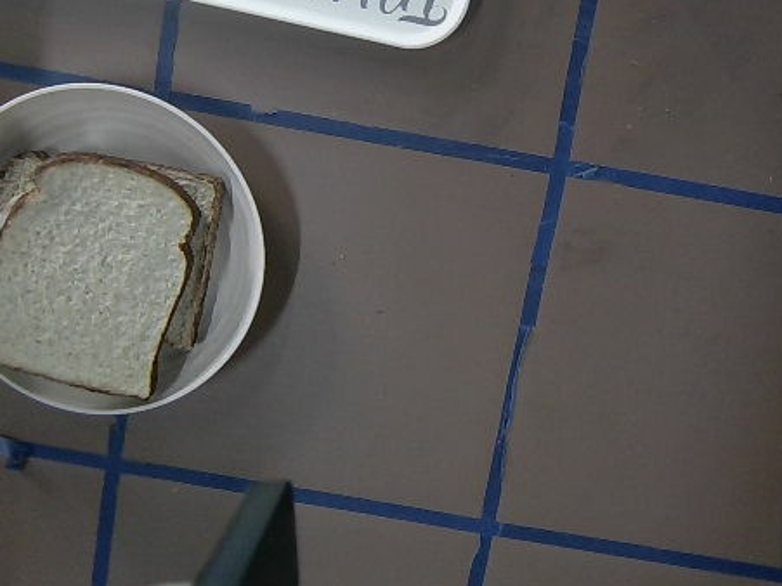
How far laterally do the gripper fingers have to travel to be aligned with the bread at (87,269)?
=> Left: 23.5 cm
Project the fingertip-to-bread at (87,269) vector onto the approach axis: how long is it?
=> 30.2 cm
